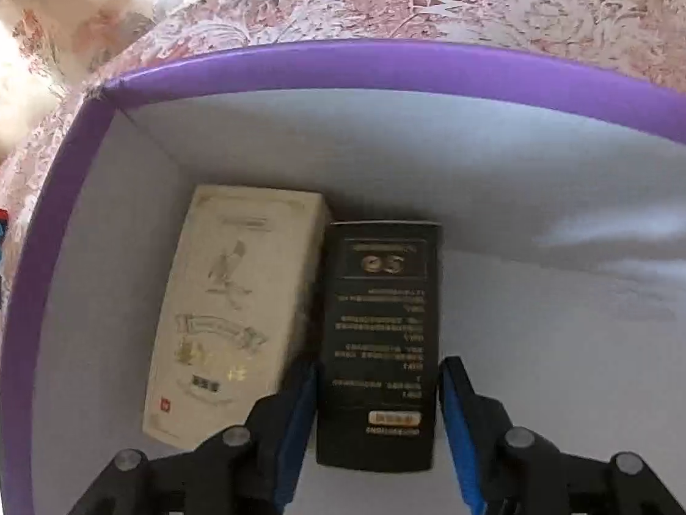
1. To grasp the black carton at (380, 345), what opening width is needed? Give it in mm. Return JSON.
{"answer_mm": 37}
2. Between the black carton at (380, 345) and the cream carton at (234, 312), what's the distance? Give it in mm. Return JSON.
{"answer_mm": 48}
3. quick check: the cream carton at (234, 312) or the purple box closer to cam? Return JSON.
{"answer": "purple box"}
